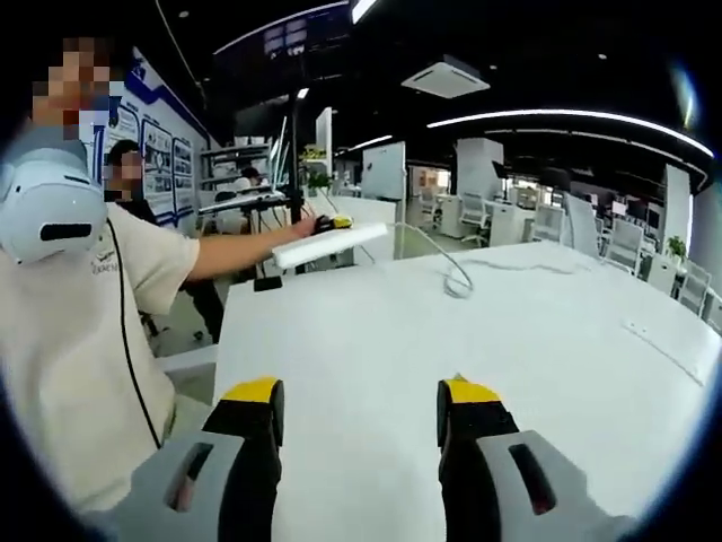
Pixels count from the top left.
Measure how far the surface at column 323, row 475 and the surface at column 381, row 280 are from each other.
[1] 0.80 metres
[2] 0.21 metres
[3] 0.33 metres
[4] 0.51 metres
[3] 0.33 metres
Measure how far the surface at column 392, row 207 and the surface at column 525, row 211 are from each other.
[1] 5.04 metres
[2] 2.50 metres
[2] 2.50 metres
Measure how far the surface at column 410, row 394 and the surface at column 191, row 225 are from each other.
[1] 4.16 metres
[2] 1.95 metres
[1] 4.16 metres
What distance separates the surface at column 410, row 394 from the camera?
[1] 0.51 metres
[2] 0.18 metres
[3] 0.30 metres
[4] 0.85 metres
[2] 0.18 metres
